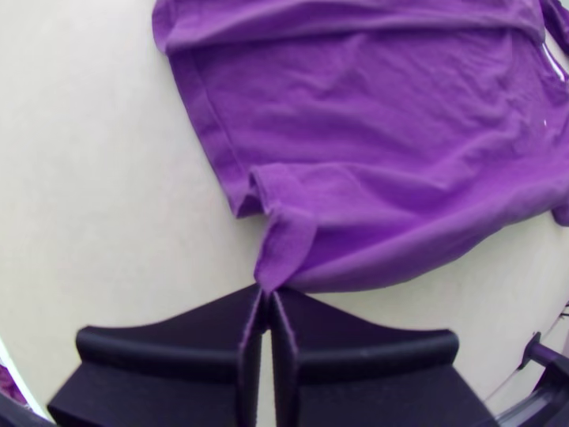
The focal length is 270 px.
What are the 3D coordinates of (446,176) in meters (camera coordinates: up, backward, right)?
(0.030, -0.195, 0.134)

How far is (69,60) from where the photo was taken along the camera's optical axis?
0.457ft

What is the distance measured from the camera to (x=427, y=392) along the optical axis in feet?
0.122

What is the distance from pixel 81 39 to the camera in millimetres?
140

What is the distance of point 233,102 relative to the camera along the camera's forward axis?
0.160m

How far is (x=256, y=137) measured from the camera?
0.164m

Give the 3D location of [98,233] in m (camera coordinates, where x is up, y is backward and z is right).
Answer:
(-0.013, -0.153, -0.125)

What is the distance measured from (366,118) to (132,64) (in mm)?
170

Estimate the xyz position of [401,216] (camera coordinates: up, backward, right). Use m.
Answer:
(-0.002, -0.191, 0.087)

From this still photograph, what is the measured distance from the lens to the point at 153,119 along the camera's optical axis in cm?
15.6

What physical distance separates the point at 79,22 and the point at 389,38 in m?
0.260

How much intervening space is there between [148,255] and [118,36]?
168 mm

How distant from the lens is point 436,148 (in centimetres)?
18.5

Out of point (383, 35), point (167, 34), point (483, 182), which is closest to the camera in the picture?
point (167, 34)

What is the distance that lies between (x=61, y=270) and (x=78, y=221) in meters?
0.043

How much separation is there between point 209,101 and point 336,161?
3.53 inches

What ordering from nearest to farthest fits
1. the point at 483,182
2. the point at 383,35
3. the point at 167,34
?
the point at 167,34
the point at 383,35
the point at 483,182

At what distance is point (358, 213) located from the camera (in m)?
0.183

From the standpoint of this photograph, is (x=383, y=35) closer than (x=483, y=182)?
Yes

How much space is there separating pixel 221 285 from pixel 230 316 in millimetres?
110

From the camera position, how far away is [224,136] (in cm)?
16.0
